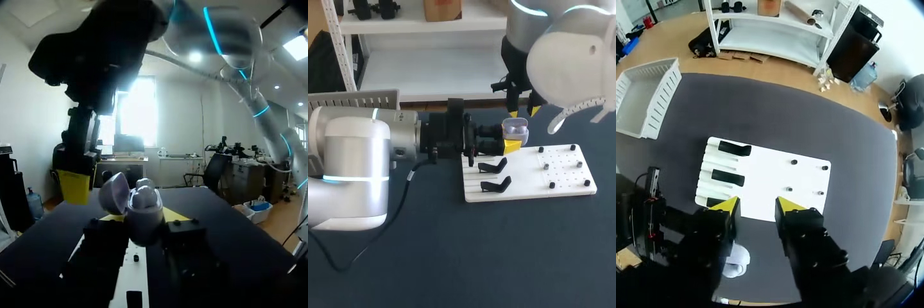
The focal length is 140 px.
### Say how far the surface at x=259, y=163 is from the surface at x=214, y=125. [m] Just the number.
1.70

### Please tell me the depth of the surface at x=214, y=125 as seen from the camera. [m] Just the number.
2.89

### At what distance from the camera does the surface at x=225, y=176 appear, in m? Just the number.
1.95

### From the camera's point of view, is the surface at x=231, y=123 more than 4.3 metres away?
No

### Depth of the surface at x=259, y=163 from the viewer, in m? Just the number.
1.37

### Say which is more distant from the camera: the surface at x=138, y=161 or the surface at x=110, y=124.
surface at x=110, y=124

